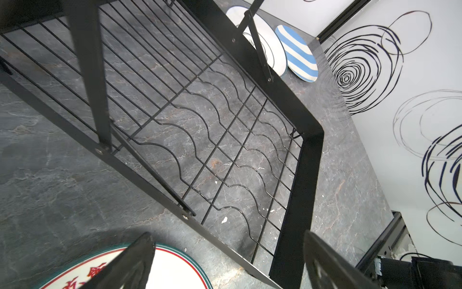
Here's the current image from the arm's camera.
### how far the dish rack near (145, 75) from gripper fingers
About 23.7 centimetres

